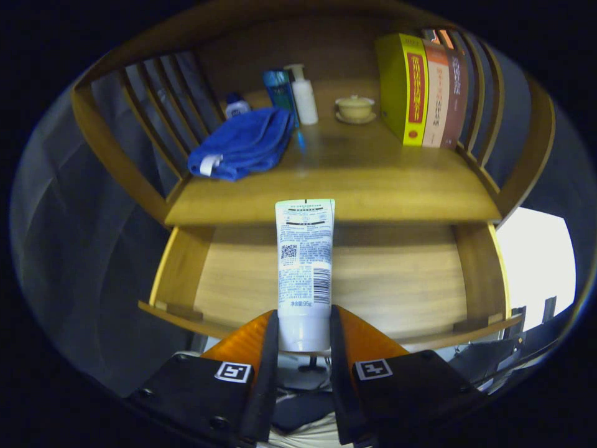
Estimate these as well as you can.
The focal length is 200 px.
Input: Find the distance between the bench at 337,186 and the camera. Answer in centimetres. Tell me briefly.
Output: It's about 28.6 cm away.
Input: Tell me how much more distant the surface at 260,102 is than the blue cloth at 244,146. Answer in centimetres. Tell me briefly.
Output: 7.9 cm behind.
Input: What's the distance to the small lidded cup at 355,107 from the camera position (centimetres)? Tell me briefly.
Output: It's about 37.0 cm away.
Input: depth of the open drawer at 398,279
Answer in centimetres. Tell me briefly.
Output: It's roughly 29.5 cm from the lens.
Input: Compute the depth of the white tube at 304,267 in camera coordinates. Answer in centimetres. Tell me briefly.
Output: It's roughly 13.7 cm from the lens.
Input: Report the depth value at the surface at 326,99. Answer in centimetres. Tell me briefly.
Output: The depth is 38.7 cm.
